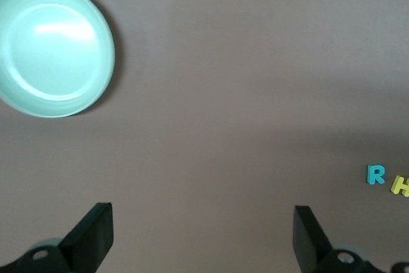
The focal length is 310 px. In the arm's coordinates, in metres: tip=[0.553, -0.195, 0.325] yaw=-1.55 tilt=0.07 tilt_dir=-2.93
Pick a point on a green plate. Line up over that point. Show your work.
Green plate: pixel (44, 49)
Where the gripper would land: (213, 109)
Offset right in the image ≈ -0.257 m
Offset up in the image ≈ 0.102 m
Image right, in the arm's axes = (cos(yaw), sin(yaw)) = (cos(-1.55), sin(-1.55)) = (0.021, -1.000)
Image up, in the arm's axes = (-sin(yaw), cos(yaw)) = (1.000, 0.021)
Move = offset right × image right + offset up × image up = -0.257 × (0.021, -1.000) + 0.102 × (1.000, 0.021) = (0.097, 0.259) m
New position = tip + move = (0.553, -0.195) + (0.097, 0.259) = (0.650, 0.064) m
Length of the move = √(0.097² + 0.259²) = 0.277 m
Already lined up (within 0.02 m)? 0.277 ≥ 0.02, so no
